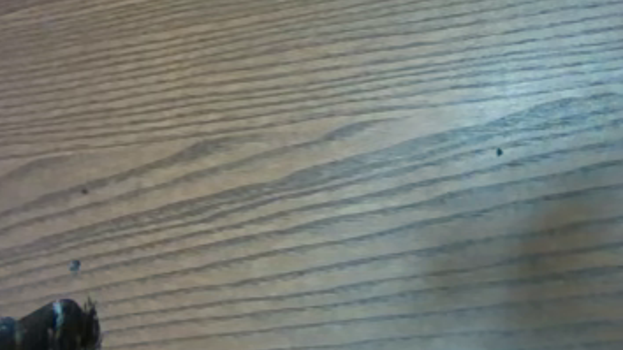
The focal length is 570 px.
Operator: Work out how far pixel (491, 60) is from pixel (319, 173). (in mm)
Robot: Roughly 89 mm in a straight line.
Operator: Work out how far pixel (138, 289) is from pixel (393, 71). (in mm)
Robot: Roughly 161 mm in a straight line.
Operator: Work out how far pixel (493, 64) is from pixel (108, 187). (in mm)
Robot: Roughly 196 mm in a straight line.
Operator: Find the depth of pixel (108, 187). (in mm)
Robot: That's 300 mm.
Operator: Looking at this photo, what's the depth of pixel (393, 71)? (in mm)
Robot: Somewhere near 241 mm.
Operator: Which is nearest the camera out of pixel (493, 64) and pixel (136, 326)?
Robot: Pixel (493, 64).
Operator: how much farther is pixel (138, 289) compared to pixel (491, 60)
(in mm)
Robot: Roughly 67 mm.
